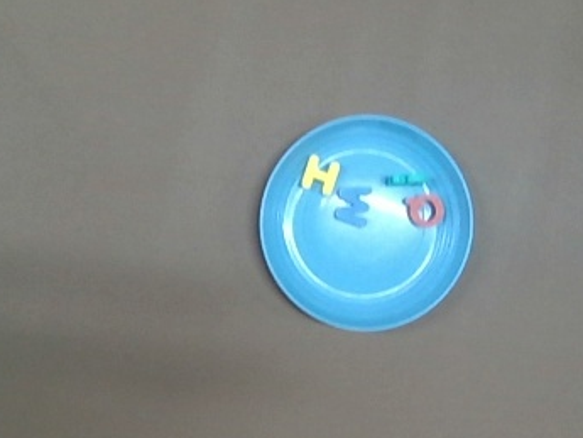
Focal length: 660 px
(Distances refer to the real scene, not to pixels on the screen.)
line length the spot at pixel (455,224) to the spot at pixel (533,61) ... 17.5 centimetres
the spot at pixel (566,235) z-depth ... 63.1 centimetres
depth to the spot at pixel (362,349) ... 62.4 centimetres
